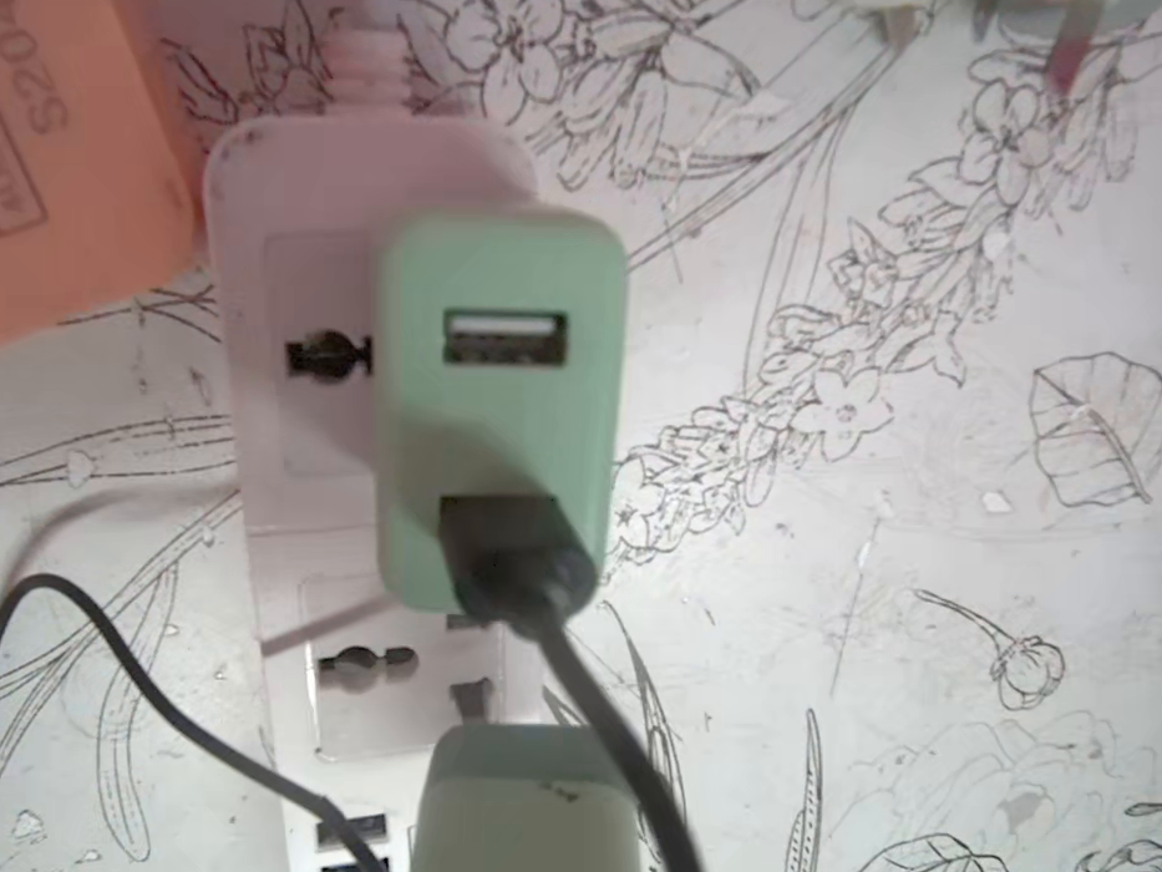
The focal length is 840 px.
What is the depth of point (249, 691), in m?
0.175
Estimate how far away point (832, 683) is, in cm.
20.7
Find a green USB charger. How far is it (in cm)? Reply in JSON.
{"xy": [501, 328], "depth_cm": 8.4}
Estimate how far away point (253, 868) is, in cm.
19.1
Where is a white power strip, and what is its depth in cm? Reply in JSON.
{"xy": [309, 183], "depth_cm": 11.7}
